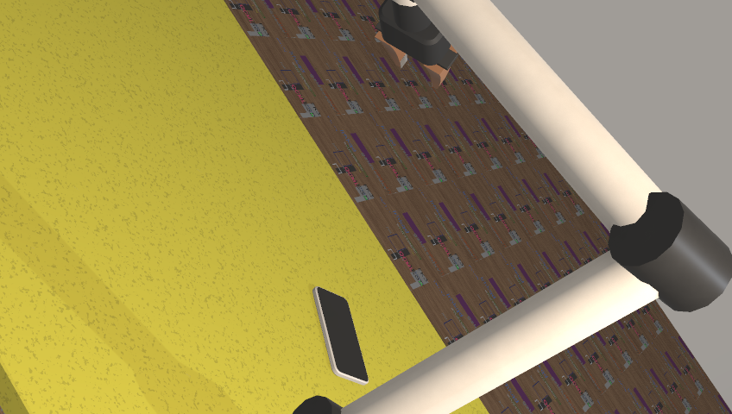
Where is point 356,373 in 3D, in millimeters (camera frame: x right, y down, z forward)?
(-12, 220, 1496)

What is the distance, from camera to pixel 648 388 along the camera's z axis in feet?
16.060

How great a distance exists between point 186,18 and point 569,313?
917 millimetres

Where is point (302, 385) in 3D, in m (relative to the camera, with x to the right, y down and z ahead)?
(-0.078, 0.220, 1.400)

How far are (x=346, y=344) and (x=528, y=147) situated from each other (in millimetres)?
4162

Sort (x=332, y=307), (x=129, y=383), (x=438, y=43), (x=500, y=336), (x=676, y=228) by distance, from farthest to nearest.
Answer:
(x=332, y=307), (x=438, y=43), (x=129, y=383), (x=500, y=336), (x=676, y=228)

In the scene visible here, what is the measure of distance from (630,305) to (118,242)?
584mm

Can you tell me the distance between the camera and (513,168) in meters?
5.201

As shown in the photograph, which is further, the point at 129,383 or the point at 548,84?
the point at 129,383

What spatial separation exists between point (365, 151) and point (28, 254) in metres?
2.916

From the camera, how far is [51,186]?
4.095ft

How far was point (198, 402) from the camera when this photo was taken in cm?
122.9

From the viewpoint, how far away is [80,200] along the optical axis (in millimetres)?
1274

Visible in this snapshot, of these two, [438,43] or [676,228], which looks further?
[438,43]

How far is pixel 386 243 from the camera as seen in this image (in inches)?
147.34

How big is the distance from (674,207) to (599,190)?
7.5 centimetres

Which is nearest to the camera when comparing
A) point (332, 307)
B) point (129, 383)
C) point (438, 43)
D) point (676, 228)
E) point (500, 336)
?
point (676, 228)

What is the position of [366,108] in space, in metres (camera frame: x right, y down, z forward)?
(0.002, -0.373, 4.278)

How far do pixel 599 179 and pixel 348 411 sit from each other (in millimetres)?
357

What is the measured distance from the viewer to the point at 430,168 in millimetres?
4422

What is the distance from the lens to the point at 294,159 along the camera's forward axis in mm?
1731

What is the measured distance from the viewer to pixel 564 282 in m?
1.042

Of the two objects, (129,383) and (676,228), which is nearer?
(676,228)
